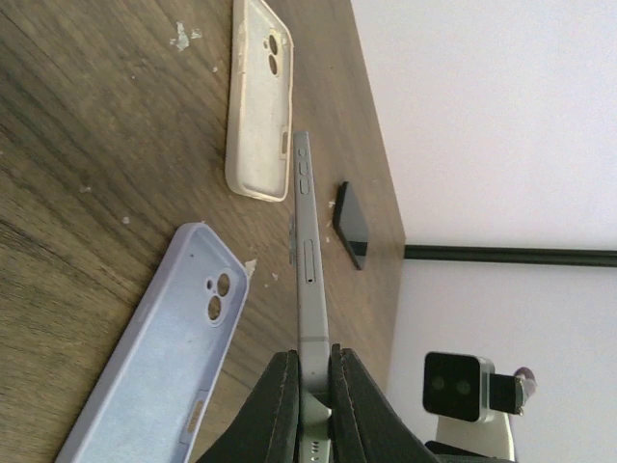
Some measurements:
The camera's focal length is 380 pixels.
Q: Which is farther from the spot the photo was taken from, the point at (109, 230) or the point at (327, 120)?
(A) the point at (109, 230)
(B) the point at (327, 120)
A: (B)
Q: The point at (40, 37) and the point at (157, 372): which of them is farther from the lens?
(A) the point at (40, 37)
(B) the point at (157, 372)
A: (B)
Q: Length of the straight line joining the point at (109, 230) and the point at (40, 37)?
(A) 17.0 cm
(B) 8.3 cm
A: (B)
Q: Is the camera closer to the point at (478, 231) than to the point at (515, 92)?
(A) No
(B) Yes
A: (A)
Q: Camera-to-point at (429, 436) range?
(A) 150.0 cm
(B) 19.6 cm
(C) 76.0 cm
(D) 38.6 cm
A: (C)
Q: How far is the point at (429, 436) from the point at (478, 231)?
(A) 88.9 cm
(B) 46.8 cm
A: (B)
